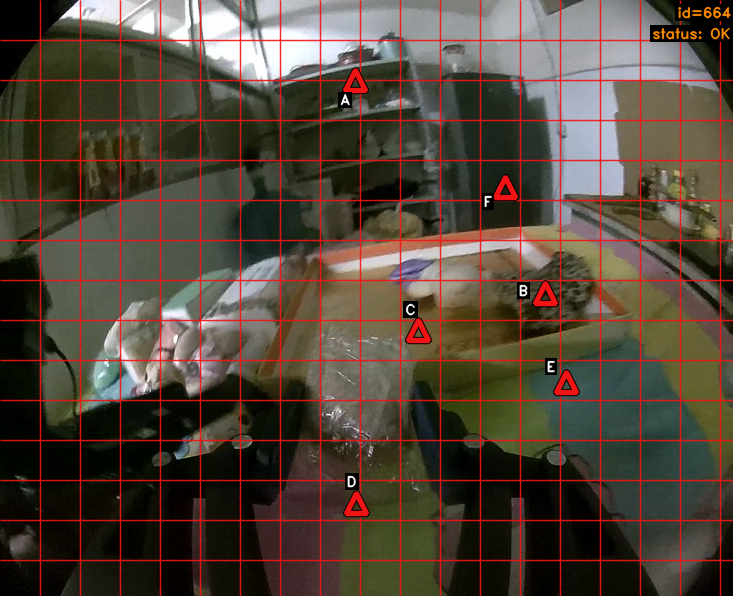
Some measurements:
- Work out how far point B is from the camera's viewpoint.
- 21.0cm
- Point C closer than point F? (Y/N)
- Y
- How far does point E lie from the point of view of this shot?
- 16.0cm
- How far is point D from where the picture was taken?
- 13.0cm
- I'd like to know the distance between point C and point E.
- 13.7cm
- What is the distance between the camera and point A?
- 167.6cm
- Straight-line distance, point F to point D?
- 208.3cm
